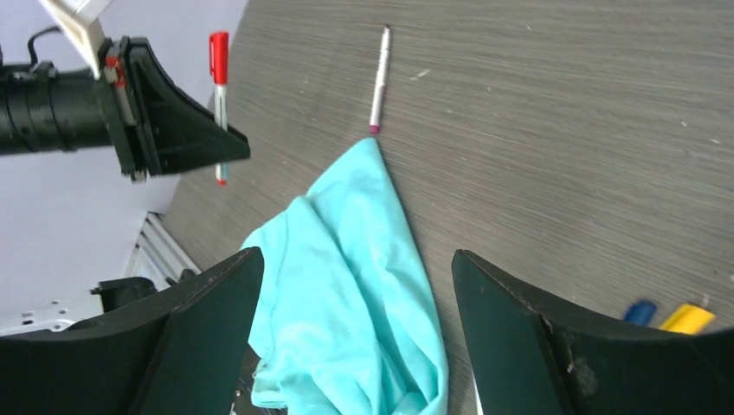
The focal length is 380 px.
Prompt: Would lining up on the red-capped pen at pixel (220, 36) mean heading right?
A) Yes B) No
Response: B)

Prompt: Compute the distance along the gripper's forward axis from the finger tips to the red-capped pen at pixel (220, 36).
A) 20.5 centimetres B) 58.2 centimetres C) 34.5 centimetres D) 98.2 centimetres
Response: A)

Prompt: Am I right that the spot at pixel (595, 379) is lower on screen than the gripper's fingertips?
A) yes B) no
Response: A)

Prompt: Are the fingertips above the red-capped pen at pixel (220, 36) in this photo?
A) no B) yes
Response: A)

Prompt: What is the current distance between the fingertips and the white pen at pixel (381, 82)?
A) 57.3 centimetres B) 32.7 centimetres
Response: B)

